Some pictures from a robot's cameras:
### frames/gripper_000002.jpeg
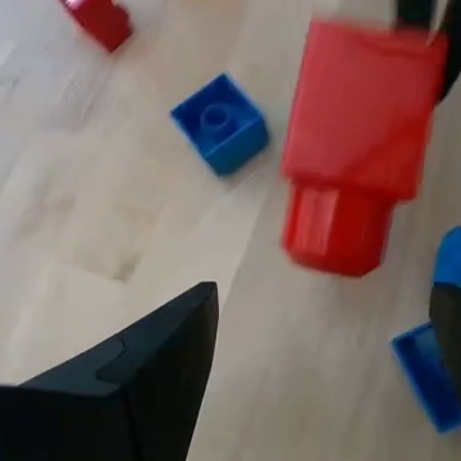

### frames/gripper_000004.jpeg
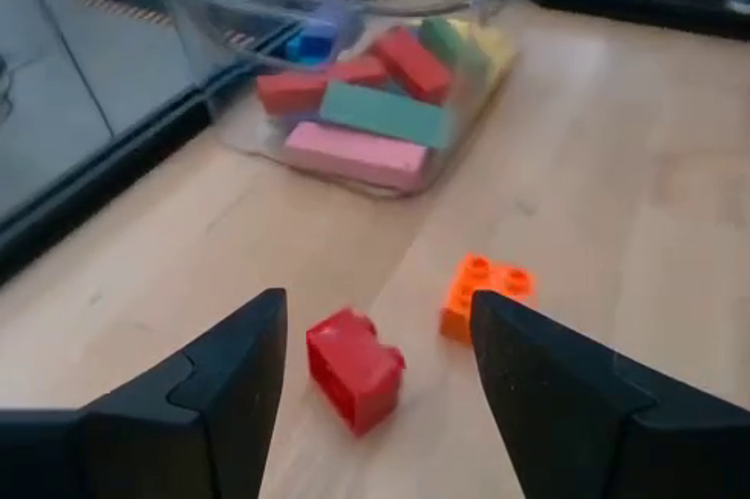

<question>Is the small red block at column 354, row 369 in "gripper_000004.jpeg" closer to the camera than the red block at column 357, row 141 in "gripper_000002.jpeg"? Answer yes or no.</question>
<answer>no</answer>
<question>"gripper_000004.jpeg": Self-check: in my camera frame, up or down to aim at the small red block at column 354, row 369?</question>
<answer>down</answer>
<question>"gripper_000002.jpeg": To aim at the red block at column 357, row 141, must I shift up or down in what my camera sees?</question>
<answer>up</answer>
